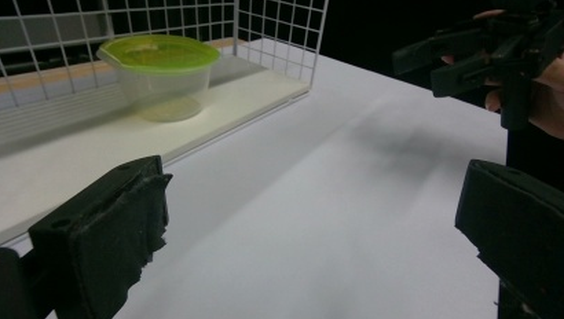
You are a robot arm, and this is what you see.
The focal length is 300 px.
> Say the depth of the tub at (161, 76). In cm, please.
26.4 centimeters
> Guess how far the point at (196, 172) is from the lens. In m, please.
0.268 meters
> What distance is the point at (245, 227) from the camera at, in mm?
224 millimeters
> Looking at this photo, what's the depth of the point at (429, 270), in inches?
8.5 inches
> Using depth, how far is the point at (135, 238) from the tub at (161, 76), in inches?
8.8 inches
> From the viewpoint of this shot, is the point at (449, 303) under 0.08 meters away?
nope
